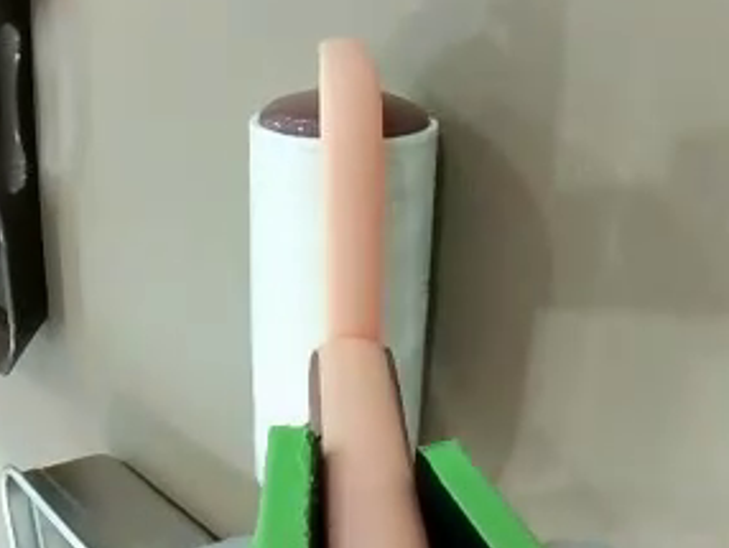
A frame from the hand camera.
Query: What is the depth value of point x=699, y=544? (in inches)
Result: ~7.6 inches
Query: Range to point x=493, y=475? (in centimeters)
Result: ~24.1 centimeters
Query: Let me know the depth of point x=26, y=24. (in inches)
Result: ~17.0 inches
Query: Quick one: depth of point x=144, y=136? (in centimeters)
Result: ~35.7 centimeters
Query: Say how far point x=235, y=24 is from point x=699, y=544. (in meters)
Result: ~0.212 meters
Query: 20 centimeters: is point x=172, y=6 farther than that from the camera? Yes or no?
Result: yes
